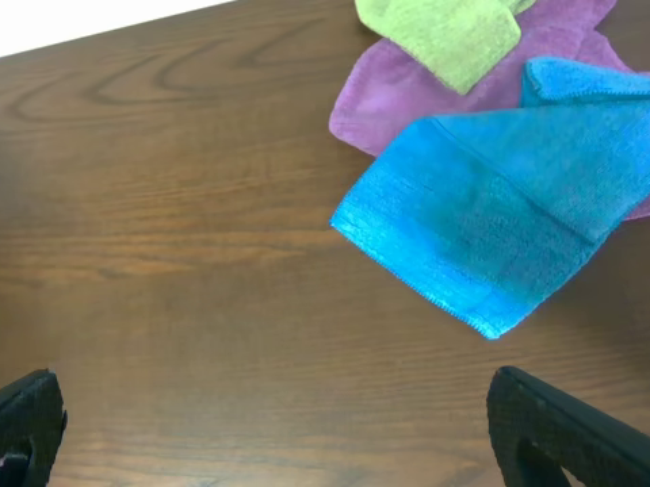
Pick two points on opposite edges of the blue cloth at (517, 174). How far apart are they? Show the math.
Actual size ≈ 23.9 cm
Edges: (406, 283), (621, 73)
Size in pixels = √((621 - 406)² + (283 - 73)²) = 301 px
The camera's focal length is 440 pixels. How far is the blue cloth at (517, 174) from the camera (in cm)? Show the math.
Distance = focal length · actual size / size in pixels = 440 · 23.9 / 301 = 34.9 cm
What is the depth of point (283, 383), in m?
0.361
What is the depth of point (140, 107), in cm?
51.1
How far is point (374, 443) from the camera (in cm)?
33.1
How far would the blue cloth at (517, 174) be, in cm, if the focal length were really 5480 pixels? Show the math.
Distance = focal length · actual size / size in pixels = 5480 · 23.9 / 301 = 435.1 cm
